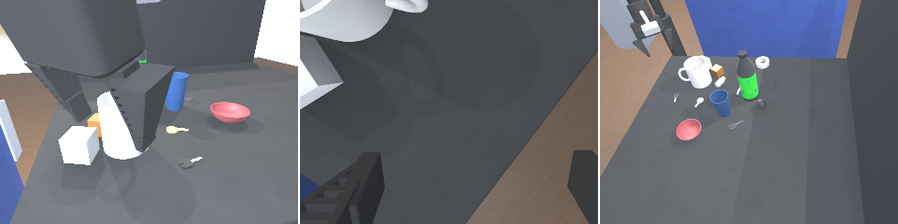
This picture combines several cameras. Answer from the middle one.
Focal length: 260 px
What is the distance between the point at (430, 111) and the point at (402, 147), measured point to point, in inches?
1.8 in
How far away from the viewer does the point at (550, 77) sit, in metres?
0.241 m
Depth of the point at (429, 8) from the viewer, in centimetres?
23.0 cm
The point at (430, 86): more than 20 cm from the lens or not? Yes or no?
yes
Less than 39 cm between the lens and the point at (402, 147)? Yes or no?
yes
